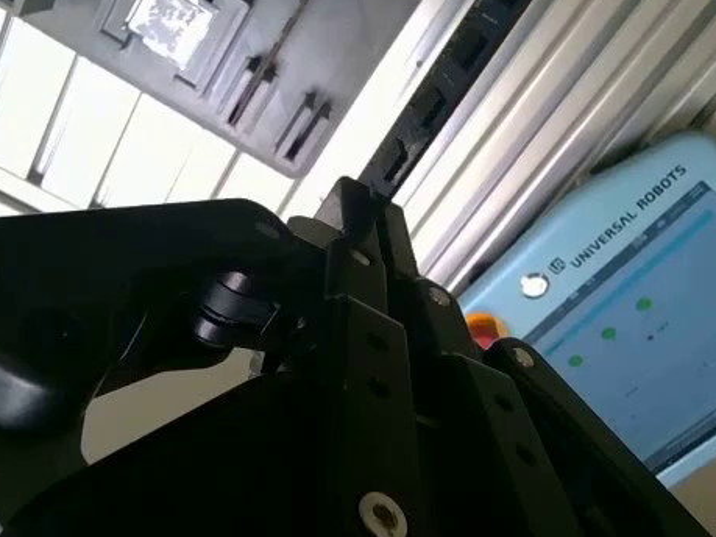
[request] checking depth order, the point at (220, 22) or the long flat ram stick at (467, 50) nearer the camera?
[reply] long flat ram stick at (467, 50)
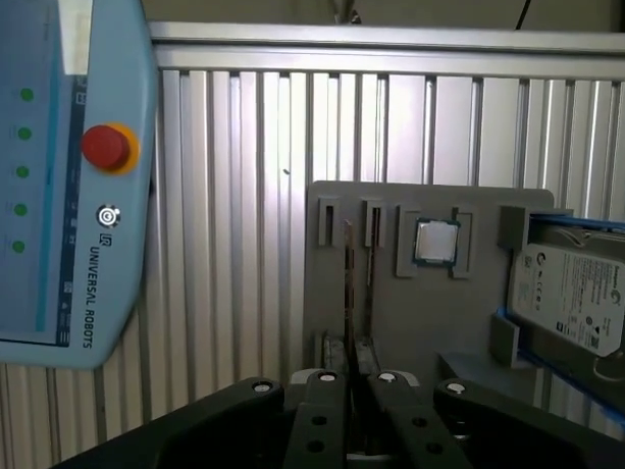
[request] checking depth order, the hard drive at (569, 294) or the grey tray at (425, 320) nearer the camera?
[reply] hard drive
